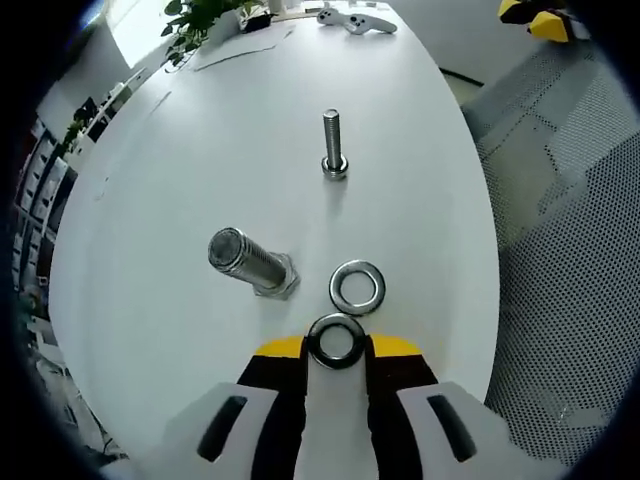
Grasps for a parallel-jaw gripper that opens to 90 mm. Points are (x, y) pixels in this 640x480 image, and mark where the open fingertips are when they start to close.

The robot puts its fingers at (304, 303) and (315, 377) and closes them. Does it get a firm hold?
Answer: No

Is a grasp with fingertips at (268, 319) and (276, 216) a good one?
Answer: Yes

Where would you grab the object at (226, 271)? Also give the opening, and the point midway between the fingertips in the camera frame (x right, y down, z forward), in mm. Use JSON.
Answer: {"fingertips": [[221, 301], [291, 226]], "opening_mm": 56, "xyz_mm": [-41, 11, 104]}

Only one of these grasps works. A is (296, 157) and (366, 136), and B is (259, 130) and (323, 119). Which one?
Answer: A

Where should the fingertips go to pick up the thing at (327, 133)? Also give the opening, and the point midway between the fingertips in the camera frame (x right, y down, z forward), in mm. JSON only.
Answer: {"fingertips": [[297, 147], [370, 148]], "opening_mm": 50, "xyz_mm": [0, -66, 133]}

